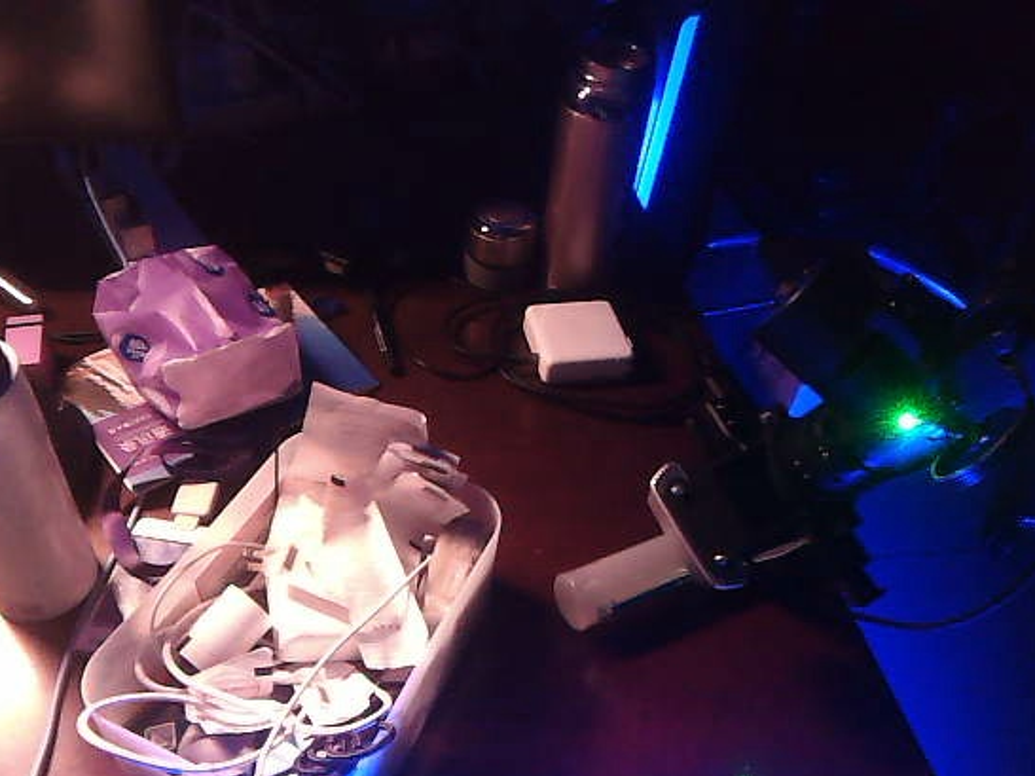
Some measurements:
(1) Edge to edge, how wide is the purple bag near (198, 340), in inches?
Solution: 5.9
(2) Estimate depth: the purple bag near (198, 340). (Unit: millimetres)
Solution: 604
